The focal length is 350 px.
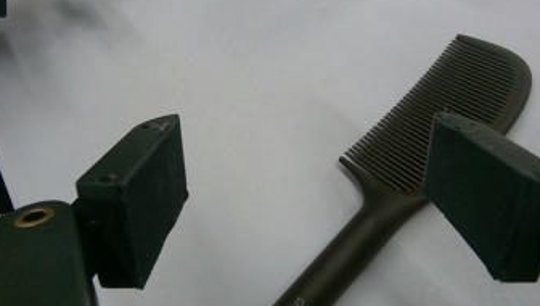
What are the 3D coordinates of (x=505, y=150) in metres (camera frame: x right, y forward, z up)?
(0.054, 0.078, 0.001)

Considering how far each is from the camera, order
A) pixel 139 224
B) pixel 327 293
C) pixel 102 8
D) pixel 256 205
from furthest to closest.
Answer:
1. pixel 102 8
2. pixel 256 205
3. pixel 327 293
4. pixel 139 224

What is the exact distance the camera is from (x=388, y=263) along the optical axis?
0.515ft

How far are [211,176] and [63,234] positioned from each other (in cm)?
14.0

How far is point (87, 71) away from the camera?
0.927 ft

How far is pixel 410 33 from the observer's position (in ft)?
0.68

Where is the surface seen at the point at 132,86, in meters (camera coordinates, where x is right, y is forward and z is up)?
(-0.101, 0.259, 0.049)

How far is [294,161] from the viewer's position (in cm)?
19.3

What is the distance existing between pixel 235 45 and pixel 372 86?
0.10m

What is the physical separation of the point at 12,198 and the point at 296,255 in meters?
0.20

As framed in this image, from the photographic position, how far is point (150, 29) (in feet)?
0.93

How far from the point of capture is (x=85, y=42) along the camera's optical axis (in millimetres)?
301

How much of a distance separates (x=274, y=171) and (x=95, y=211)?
12.8cm

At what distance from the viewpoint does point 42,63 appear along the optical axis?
30.7 centimetres

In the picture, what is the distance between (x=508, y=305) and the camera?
0.14 meters

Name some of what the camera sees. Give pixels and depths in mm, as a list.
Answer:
- comb (391,192): 162 mm

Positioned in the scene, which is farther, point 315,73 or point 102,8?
point 102,8

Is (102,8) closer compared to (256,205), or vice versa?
(256,205)
